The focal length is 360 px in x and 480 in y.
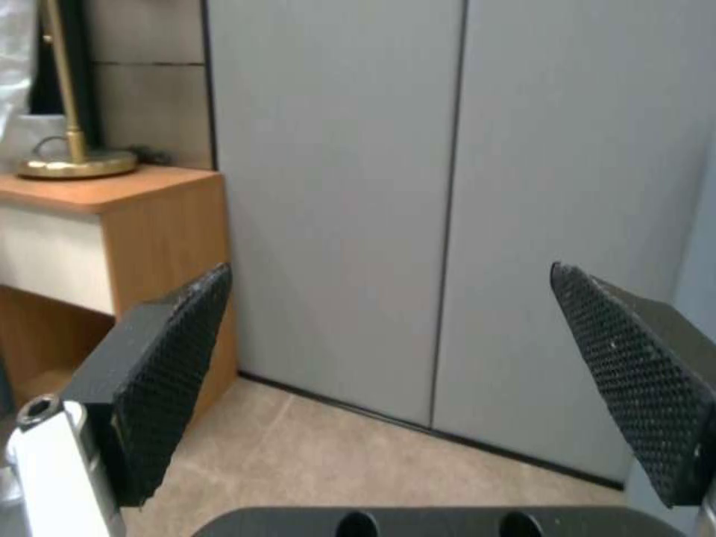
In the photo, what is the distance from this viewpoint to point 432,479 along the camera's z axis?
2.485 ft

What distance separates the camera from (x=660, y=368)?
7.8 centimetres

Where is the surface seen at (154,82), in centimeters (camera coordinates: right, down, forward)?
(-49.8, -34.4, 88.4)

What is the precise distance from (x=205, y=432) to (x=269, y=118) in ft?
1.87

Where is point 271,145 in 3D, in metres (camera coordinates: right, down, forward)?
(-0.194, -0.210, 0.818)

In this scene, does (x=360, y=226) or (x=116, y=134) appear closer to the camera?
(x=360, y=226)

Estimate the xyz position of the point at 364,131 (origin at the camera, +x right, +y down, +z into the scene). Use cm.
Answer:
(1.3, -21.0, 73.9)

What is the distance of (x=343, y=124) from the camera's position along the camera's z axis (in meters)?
0.75

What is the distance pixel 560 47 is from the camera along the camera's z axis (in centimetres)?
58.4

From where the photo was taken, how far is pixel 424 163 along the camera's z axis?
712 millimetres

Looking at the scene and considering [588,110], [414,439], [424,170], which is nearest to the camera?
[588,110]

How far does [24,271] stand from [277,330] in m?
0.52

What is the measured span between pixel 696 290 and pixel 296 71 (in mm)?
758

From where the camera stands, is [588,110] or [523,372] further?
[523,372]

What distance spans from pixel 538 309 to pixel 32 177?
3.443ft

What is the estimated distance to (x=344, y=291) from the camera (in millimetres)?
845

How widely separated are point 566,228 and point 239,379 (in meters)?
0.85

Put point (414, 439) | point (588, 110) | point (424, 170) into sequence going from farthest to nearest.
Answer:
point (414, 439) → point (424, 170) → point (588, 110)

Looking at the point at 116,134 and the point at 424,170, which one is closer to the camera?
the point at 424,170

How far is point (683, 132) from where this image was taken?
1.809 feet

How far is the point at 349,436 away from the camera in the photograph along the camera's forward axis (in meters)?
0.86

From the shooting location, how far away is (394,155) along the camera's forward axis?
2.393 feet

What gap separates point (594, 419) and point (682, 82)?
1.530 feet
